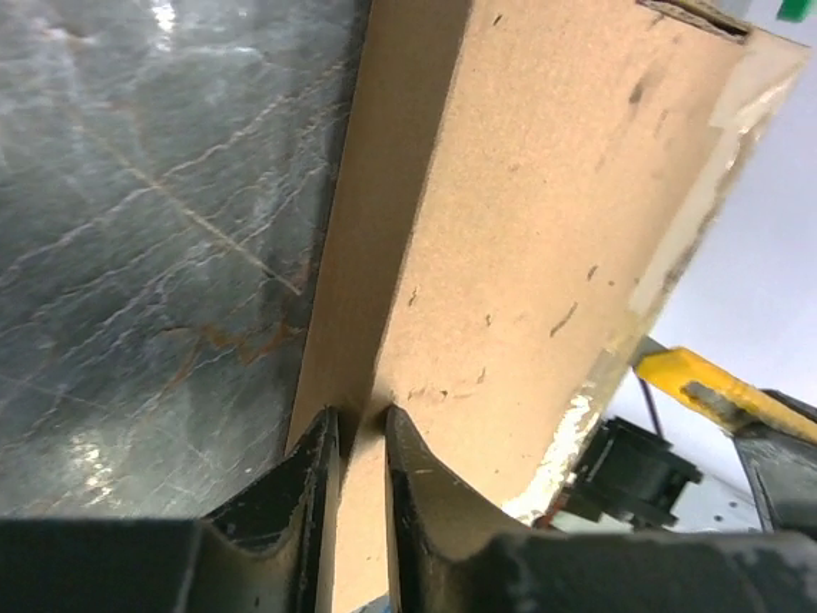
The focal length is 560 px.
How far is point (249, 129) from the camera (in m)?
0.104
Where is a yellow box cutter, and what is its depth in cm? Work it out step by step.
Pixel: (678, 371)
Edges: (712, 421), (736, 378)
Size in pixels = √((736 − 712)² + (421 − 378)²) = 49 px
Actual size ≈ 1.9 cm
Distance from the camera = focal length × actual size ÷ size in pixels = 560 × 1.9 ÷ 49 = 21.7 cm
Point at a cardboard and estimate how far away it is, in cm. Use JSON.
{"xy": [545, 153], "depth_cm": 12.6}
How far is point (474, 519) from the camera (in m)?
0.077
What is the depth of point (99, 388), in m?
0.104
